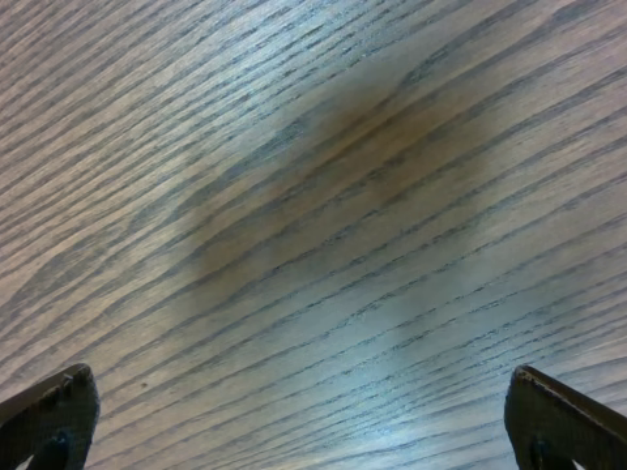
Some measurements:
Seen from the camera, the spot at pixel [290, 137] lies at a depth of 0.138 m.
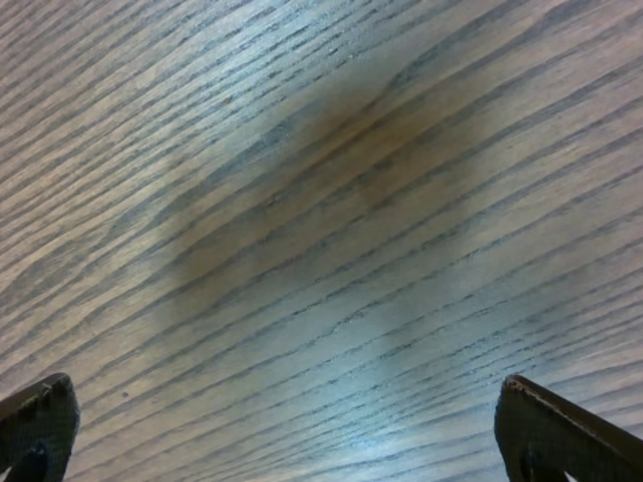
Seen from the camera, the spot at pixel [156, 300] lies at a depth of 0.156 m.
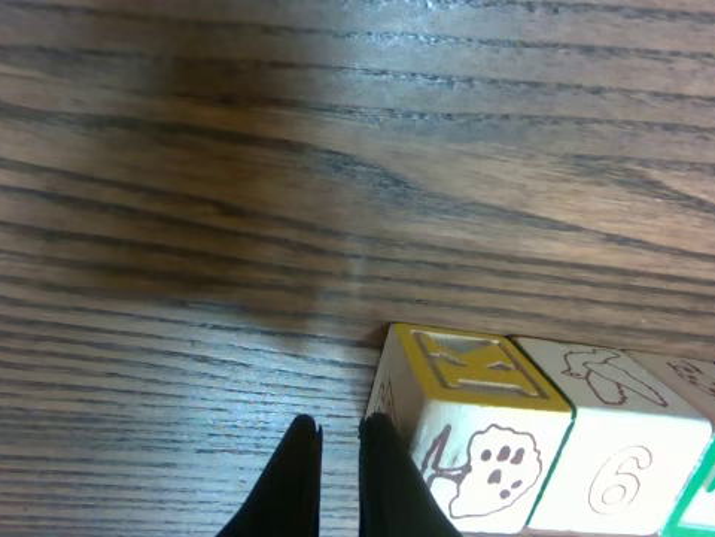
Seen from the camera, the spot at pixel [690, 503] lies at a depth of 0.102 m.
